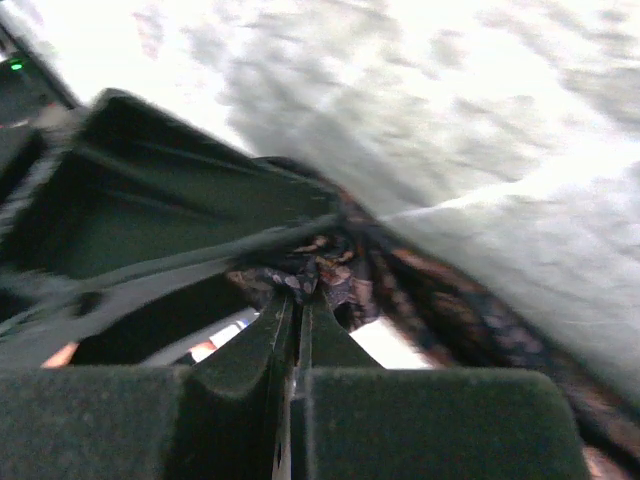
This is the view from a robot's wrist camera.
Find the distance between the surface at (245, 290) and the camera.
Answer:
Its depth is about 0.164 m.
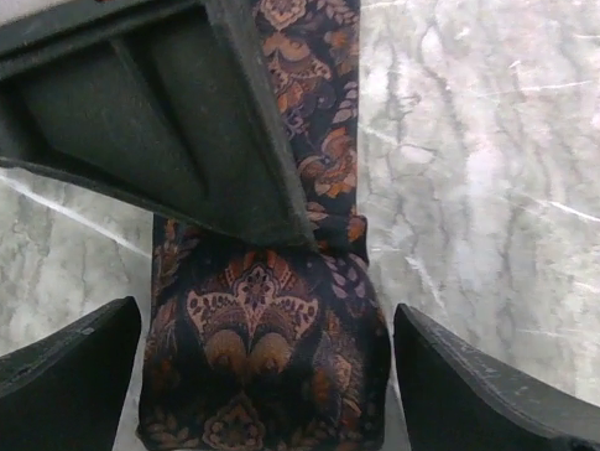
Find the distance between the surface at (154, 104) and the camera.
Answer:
Its depth is about 0.125 m.
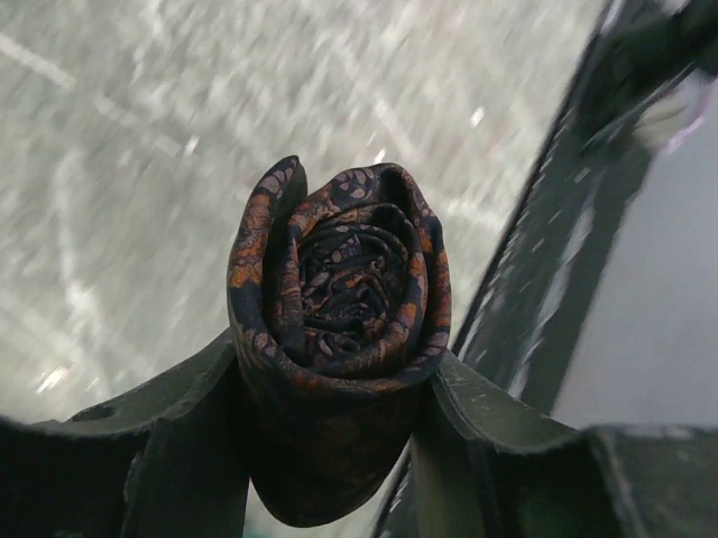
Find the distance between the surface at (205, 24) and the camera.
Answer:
Its depth is about 0.335 m.
